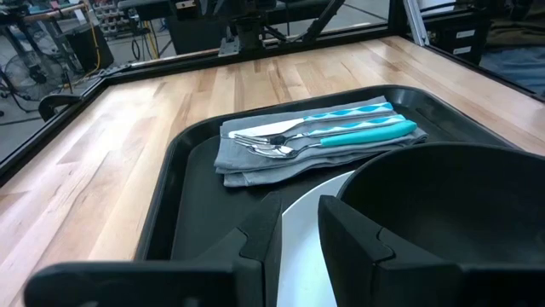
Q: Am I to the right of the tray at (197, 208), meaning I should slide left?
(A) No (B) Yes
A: B
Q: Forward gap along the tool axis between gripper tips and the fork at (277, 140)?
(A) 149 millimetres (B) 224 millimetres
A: B
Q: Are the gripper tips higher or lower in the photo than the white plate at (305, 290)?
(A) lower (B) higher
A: B
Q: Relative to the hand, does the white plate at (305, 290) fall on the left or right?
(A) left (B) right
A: B
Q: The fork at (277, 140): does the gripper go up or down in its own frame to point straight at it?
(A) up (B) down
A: B
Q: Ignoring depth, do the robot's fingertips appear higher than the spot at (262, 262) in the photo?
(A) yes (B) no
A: A
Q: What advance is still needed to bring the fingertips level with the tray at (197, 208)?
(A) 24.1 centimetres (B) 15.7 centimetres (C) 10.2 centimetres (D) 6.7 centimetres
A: B
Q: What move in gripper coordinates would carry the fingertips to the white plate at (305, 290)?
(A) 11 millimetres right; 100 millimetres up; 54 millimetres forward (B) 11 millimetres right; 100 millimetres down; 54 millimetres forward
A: B
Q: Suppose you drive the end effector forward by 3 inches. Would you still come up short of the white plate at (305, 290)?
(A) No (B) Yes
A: A
